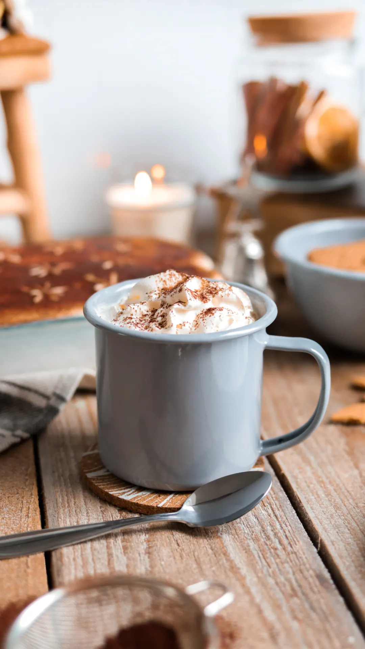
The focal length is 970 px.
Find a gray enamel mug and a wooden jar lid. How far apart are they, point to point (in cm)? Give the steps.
Gray enamel mug: pixel (187, 397), depth ~ 49.0 cm
Wooden jar lid: pixel (302, 26), depth ~ 79.2 cm
Offset in the image plane ~ 29.5 cm
Depth offset = 79.2 - 49.0 = 30.2 cm
Straight-line distance = sqrt(offset in the image plane**2 + depth offset**2) = sqrt(29.5**2 + 30.2**2) = 42.2 cm
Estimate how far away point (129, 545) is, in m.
0.48
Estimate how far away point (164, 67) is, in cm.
93.5
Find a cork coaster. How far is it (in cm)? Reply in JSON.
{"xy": [130, 490], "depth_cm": 50.9}
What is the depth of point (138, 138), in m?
0.95
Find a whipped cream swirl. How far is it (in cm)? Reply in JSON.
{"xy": [184, 305], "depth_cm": 50.3}
